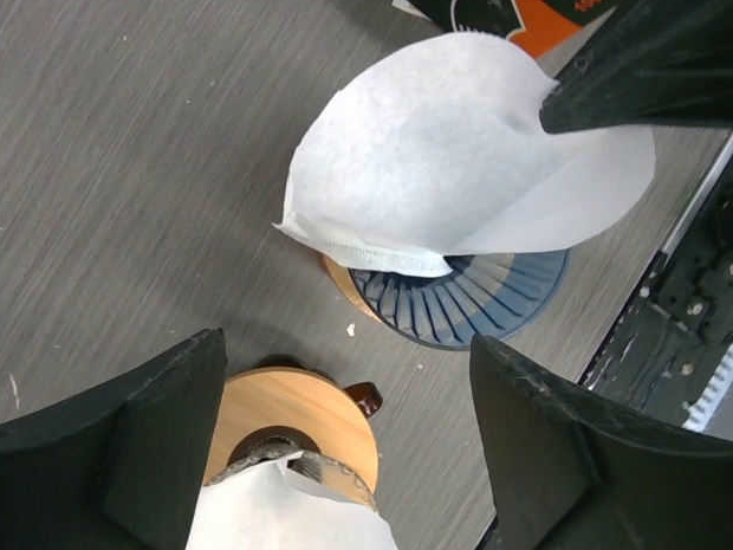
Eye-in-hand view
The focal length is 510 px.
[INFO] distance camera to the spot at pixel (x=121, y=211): 35.3 cm.
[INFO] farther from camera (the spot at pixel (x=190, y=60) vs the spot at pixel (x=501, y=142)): The spot at pixel (x=190, y=60).
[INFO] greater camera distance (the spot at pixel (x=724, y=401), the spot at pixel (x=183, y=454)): The spot at pixel (x=724, y=401).
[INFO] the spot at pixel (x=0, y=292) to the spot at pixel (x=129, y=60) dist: 18.2 cm.
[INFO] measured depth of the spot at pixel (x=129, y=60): 34.7 cm.
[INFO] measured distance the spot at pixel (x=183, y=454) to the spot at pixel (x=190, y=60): 31.9 cm.
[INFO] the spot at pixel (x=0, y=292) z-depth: 34.2 cm.
